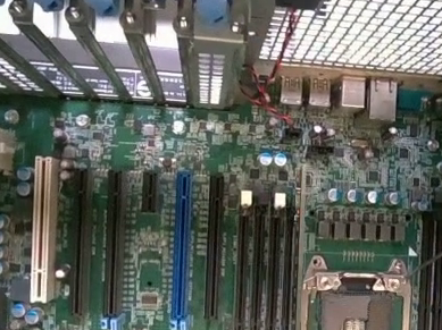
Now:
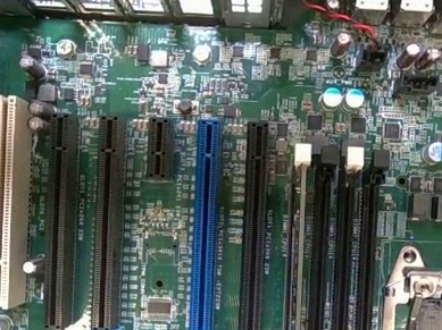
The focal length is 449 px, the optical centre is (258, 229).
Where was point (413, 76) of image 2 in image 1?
[318, 144]
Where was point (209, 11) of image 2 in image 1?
[183, 98]
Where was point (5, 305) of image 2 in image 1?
[44, 300]
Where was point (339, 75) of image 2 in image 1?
[270, 142]
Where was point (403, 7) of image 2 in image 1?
[311, 102]
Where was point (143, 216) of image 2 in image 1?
[138, 237]
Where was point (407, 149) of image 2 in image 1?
[315, 191]
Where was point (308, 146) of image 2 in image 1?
[250, 193]
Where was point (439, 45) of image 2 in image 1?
[335, 124]
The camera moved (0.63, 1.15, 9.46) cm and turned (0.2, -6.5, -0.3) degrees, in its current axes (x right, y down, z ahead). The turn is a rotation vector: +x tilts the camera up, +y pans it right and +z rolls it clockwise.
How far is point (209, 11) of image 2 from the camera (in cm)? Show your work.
Same point in image 1: (183, 98)
Lens distortion: small
Corrected for the turn = (183, 98) rotated by (-0.2, 6.5, 0.3) degrees = (235, 101)
Parallax in y = 101 - 11 = 90 px
Pixels from centre = 101 - 229 = -128 px
Depth = (focal length * move down - pixels from centre * move ahead) / parallax = (449 * 1.15 - (-128) * 9.46) / 90 = (516.35 - (-1210.88)) / 90 = 1727.23 / 90 = 19.2 cm
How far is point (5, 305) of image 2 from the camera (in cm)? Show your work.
Same point in image 1: (44, 300)
Lens distortion: small
Corrected for the turn = (44, 300) rotated by (-0.2, 6.5, 0.3) degrees = (103, 297)
Parallax in x = 103 - 5 = 98 px
Pixels from centre = 103 - 258 = -155 px
Depth = (focal length * move right - pixels from centre * move ahead) / parallax = (449 * 0.63 - (-155) * 9.46) / 98 = (282.87 - (-1466.3)) / 98 = 1749.17 / 98 = 17.8 cm
